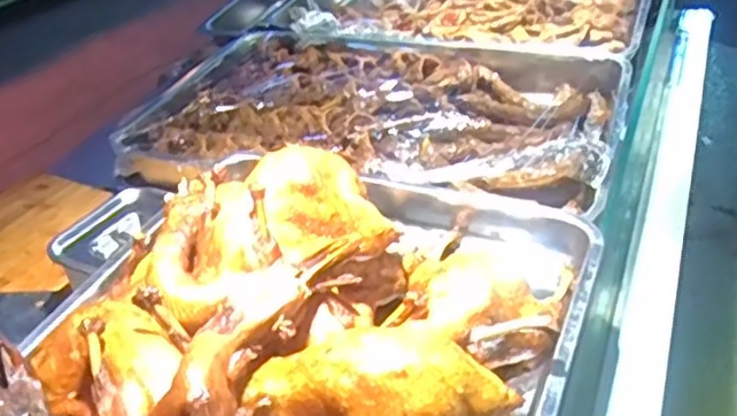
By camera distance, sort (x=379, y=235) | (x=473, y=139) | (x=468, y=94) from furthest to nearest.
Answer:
(x=468, y=94), (x=473, y=139), (x=379, y=235)

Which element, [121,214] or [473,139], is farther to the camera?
[473,139]

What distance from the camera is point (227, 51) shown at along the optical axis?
3.861 ft

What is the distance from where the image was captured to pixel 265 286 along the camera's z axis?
18.42 inches

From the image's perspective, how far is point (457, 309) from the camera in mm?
524

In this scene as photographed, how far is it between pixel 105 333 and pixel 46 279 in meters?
0.44

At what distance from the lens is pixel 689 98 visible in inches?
45.09

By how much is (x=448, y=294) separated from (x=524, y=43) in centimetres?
77.1

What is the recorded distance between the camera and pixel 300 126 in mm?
945

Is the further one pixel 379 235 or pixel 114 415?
pixel 379 235

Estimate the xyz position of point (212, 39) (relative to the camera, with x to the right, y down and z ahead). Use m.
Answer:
(-0.294, -0.318, 1.388)

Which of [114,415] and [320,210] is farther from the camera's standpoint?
[320,210]

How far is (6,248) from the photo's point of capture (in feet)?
2.99

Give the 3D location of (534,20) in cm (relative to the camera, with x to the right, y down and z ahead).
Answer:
(29.6, -33.5, 131.2)

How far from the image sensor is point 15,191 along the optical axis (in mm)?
1043

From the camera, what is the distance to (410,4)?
1.42 m

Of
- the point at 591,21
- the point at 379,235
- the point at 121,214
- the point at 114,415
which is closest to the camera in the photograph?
the point at 114,415

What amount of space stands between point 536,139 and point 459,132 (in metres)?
0.12

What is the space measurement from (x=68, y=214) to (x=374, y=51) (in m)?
0.50

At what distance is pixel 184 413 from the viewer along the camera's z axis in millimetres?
372

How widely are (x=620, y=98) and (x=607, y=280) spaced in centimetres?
26.0

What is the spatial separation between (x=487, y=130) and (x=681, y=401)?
1.00m

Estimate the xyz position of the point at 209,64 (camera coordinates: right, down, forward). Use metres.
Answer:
(-0.246, -0.221, 1.138)
